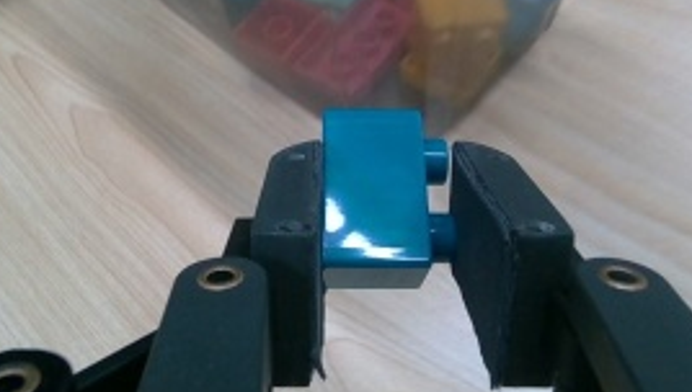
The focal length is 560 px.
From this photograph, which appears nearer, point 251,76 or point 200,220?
point 200,220

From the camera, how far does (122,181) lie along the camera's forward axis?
247mm

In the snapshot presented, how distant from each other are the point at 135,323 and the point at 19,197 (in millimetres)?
89

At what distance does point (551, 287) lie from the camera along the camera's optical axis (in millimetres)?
73

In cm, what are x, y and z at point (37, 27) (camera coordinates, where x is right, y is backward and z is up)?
(-17.2, -30.5, 9.4)

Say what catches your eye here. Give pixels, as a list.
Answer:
- teal brick [373,197]

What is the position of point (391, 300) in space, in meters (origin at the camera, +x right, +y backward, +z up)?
(0.016, -0.207, -0.038)

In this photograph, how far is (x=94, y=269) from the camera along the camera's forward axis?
0.749 feet

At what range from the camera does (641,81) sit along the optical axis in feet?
0.79

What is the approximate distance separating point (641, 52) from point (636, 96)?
2.6 centimetres

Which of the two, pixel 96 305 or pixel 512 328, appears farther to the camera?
pixel 96 305

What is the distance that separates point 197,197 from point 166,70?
7.8cm

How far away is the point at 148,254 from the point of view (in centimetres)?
22.9

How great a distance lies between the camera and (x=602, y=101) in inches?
9.32

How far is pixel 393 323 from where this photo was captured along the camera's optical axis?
0.667 feet

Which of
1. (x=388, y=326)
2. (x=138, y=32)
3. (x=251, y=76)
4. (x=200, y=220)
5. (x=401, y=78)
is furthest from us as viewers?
(x=138, y=32)

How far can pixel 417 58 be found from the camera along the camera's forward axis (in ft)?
0.56

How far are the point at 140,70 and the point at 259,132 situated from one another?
7.9 centimetres
